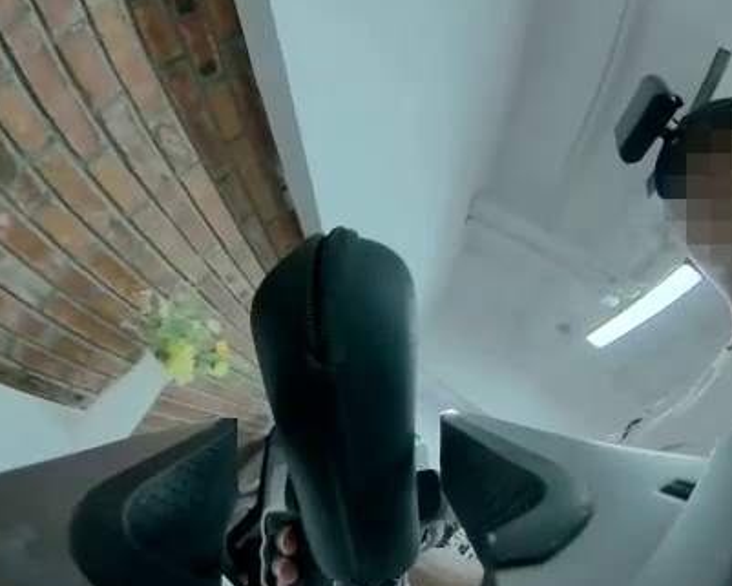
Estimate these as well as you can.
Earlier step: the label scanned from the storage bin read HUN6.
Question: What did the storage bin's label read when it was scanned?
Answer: HUN6

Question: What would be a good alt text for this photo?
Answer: A tilted wrist-camera view of a dark zippered case between two gripper fingers, in a room with a brick wall.

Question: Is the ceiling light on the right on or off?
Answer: It looks on.

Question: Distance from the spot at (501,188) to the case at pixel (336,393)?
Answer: Close to 91.0 in.

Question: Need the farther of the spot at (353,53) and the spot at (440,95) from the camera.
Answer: My answer is the spot at (440,95).

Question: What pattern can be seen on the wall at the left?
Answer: It has rows of reddish-brown bricks separated by mortar lines.

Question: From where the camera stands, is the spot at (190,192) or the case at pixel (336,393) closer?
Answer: The case at pixel (336,393) is the nearer one.

